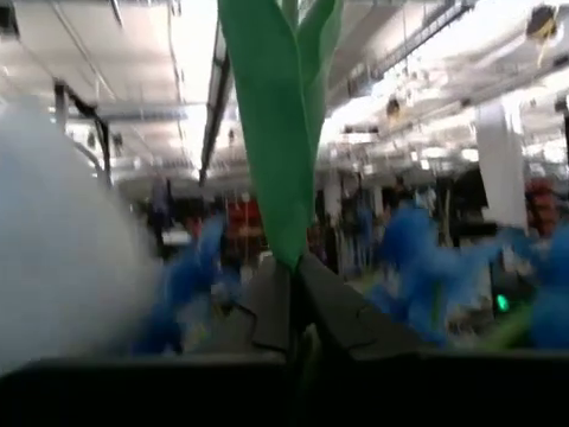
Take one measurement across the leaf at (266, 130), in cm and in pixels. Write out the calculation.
Actual size ≈ 1.6 cm
Endpoints: (244, 135), (304, 124)
Size in pixels = sqrt((304 - 244)^2 + (135 - 124)^2) = 61 px
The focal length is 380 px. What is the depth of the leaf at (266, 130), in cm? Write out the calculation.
Distance = focal length * actual size / size in pixels = 380 * 1.6 / 61 = 10.0 cm
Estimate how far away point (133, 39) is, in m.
3.581
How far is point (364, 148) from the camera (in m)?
5.098
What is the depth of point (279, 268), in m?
0.094
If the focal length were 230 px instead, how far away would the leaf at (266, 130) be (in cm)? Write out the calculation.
Distance = focal length * actual size / size in pixels = 230 * 1.6 / 61 = 6.0 cm
